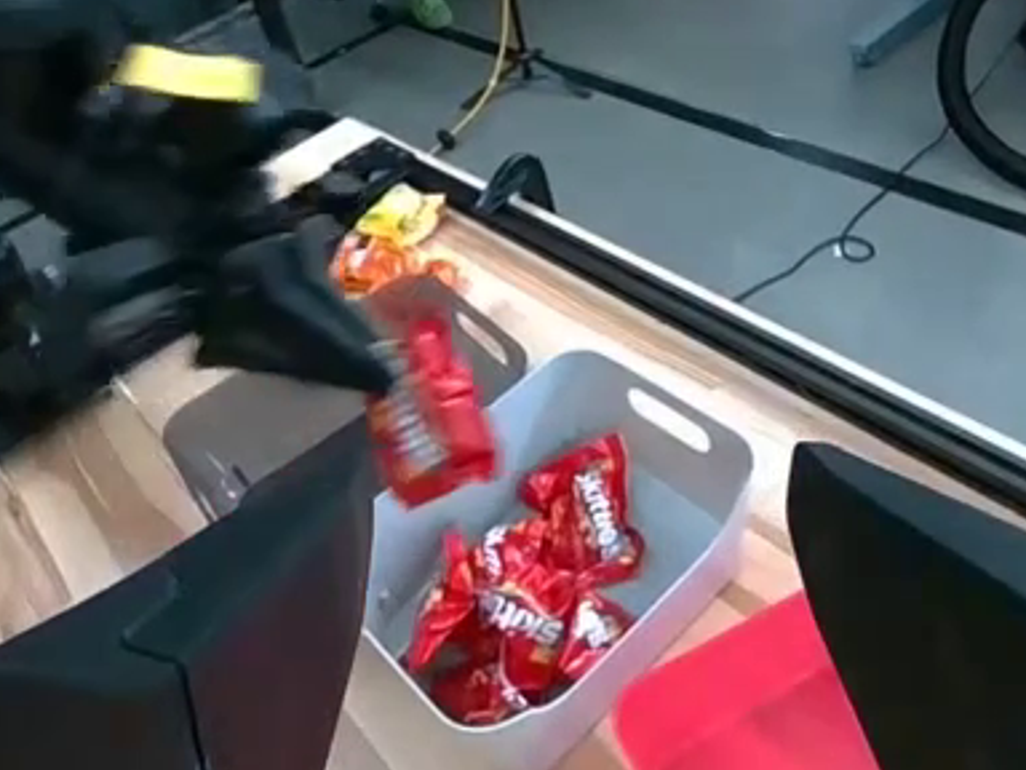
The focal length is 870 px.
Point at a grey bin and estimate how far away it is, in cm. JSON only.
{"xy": [581, 399], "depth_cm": 51.1}
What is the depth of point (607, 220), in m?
2.176
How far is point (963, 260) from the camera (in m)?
1.824
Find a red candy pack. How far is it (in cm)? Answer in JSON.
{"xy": [575, 490], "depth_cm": 49.7}
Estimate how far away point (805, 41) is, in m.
2.650
